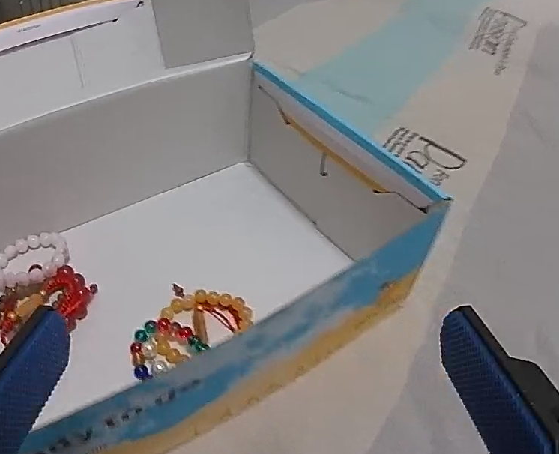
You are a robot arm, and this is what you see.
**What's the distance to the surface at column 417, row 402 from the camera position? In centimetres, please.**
31.4 cm

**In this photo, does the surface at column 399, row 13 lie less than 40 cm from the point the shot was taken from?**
no

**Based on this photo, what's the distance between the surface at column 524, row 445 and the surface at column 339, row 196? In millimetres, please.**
317 mm

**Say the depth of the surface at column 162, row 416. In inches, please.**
8.9 in

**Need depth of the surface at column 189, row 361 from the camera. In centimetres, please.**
19.9 cm

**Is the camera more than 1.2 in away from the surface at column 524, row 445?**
yes

